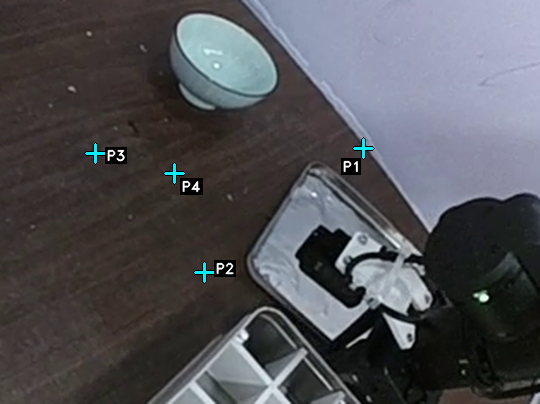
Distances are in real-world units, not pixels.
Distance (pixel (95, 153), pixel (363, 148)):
13.8 inches
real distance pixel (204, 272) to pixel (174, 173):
3.8 inches
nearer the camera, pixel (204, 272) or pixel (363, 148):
Pixel (204, 272)
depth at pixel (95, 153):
18.2 inches
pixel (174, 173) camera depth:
19.8 inches
